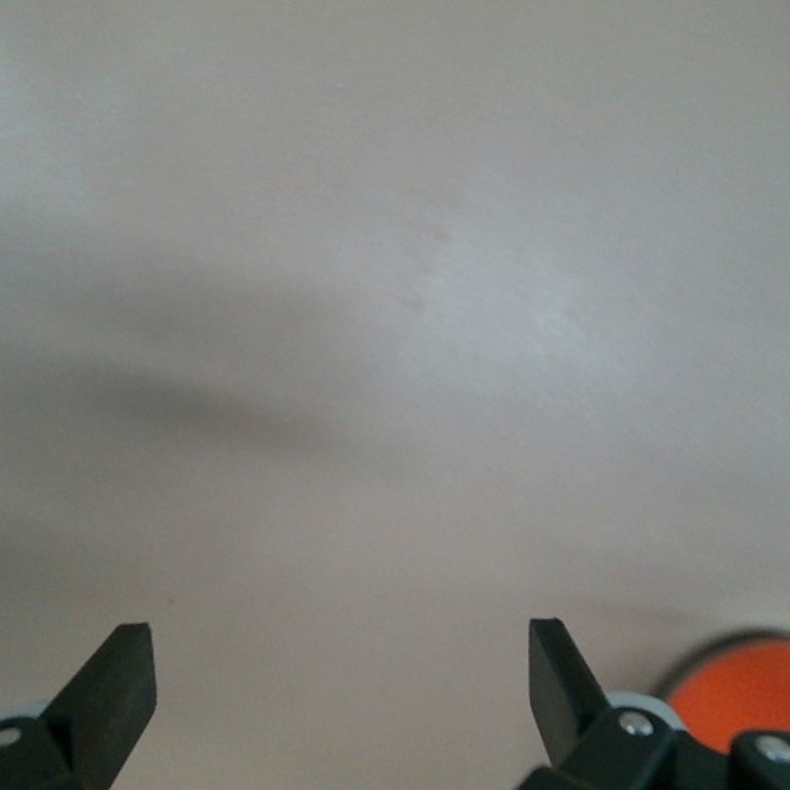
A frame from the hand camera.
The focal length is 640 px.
[request] To get the tool pointing straight at the orange cylindrical can, which way do I go and by how much?
[reply] right by 253 millimeters, down by 154 millimeters
[request] Report the distance the orange cylindrical can lies ahead of the fingertips along the gripper's heading.
[reply] 230 millimeters
